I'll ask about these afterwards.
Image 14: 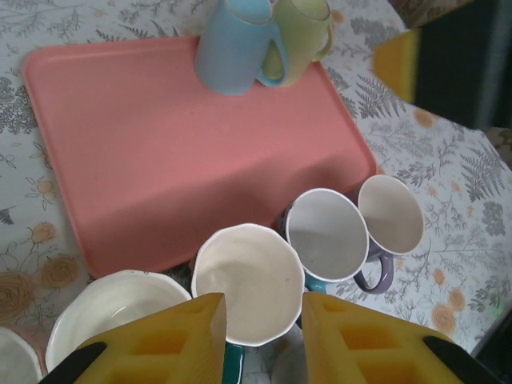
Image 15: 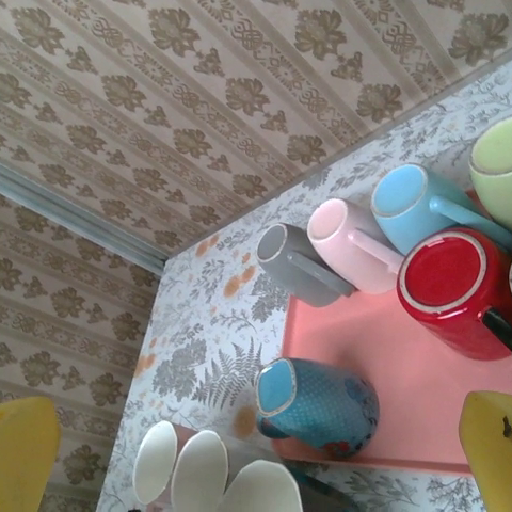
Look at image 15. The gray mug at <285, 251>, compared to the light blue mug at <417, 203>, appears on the left side in the image.
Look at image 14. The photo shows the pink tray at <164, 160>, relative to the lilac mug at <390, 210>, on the left.
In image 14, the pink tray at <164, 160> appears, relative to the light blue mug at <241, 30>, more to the left.
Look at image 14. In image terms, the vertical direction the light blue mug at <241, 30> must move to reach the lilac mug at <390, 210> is down.
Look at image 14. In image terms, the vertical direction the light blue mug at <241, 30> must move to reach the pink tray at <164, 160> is down.
